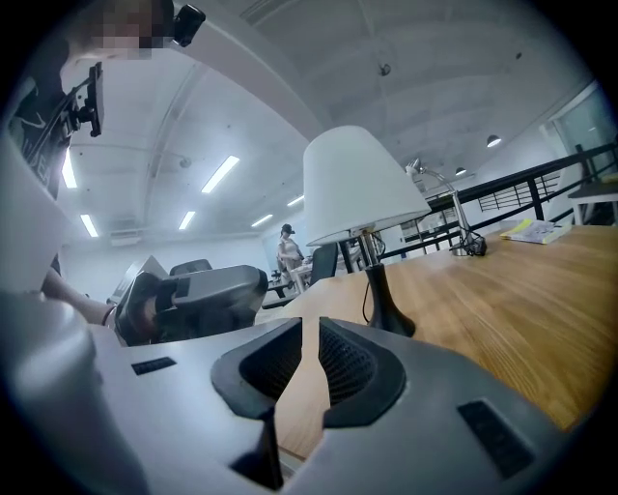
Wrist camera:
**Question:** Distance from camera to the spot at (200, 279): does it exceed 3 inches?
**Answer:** yes

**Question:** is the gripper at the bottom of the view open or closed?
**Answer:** it's slightly open, with a narrow gap between the two black fingers.

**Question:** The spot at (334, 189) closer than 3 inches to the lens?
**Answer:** no

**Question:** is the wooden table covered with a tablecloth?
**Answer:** no, it's bare wood.

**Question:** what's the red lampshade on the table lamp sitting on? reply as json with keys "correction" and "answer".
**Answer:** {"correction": "the lampshade is white, not red", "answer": "a dark lamp base"}

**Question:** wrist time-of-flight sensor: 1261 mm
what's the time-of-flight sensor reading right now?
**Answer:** 1261 mm

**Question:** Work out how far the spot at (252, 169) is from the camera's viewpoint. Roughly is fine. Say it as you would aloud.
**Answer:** one hundred thirty-six inches

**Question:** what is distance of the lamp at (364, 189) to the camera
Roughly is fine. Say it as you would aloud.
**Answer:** six inches

